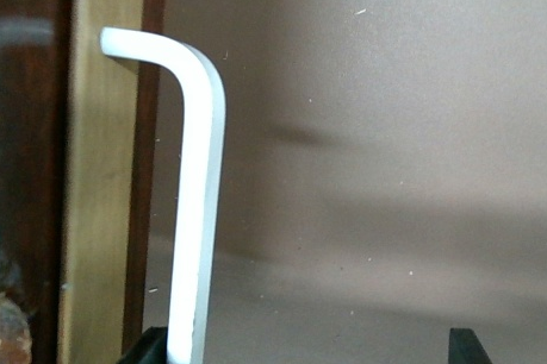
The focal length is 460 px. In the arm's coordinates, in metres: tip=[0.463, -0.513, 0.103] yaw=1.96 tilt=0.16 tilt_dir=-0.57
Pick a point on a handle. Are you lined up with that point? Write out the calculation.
Handle: pixel (196, 74)
Spot straight below the gripper: (352, 239)
Error right in the picture ≈ -0.023 m
Error up in the picture ≈ 0.095 m
Picture right, in the arm's axes = (cos(yaw), sin(yaw)) = (cos(1.96), sin(1.96)) = (-0.379, 0.925)
Picture up, in the arm's axes = (-sin(yaw), cos(yaw)) = (-0.925, -0.379)
Move = error right × picture right + error up × picture up = -0.023 × (-0.379, 0.925) + 0.095 × (-0.925, -0.379) = (-0.079, -0.057) m
Goal = tip + move = (0.463, -0.513) + (-0.079, -0.057) = (0.384, -0.570) m
Distance to move = √((-0.079)² + (-0.057)²) = 0.097 m
Lined up (within 0.02 m)? 0.097 ≥ 0.02, so no
